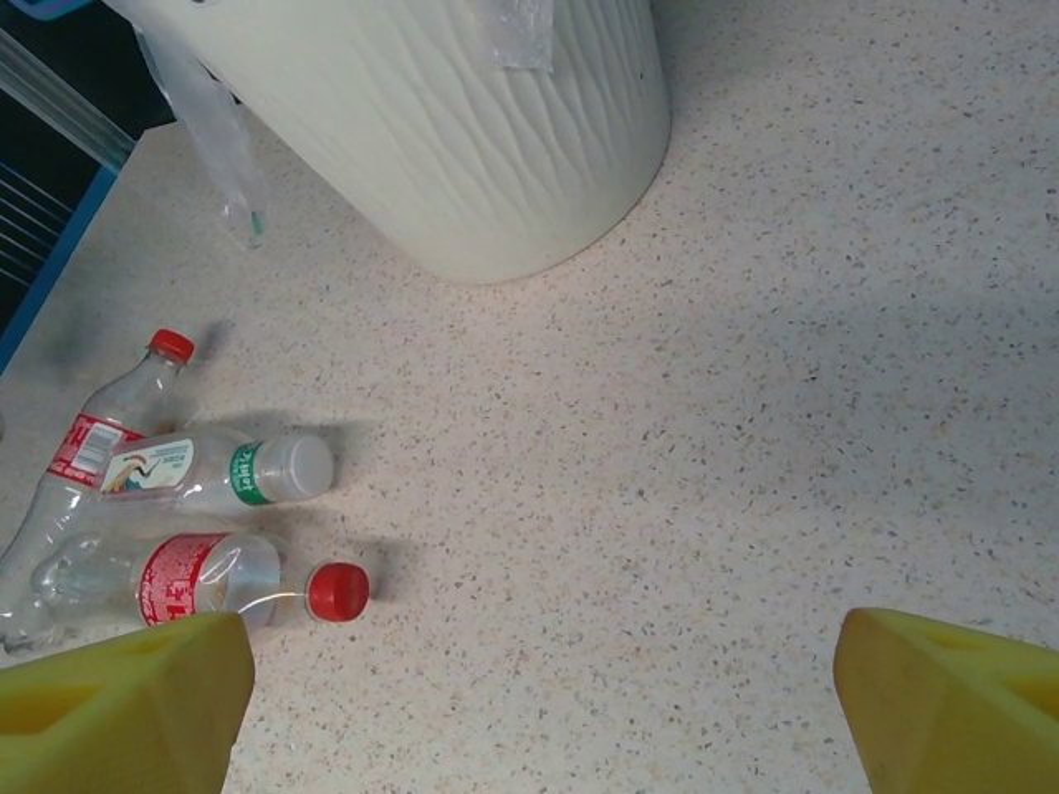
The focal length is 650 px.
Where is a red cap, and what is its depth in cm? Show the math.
Pixel: (340, 588)
Edge pixels: (308, 592), (368, 592)
Span in pixels = 368 - 308 = 60 px
True span ~ 3.0 cm
Distance = focal length * true span / span in pixels = 650 * 3.0 / 60 = 32.5 cm
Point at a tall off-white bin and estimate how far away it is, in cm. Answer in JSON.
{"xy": [490, 169], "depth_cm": 33.9}
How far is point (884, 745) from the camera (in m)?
0.08
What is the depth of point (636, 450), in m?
0.34
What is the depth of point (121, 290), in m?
0.65
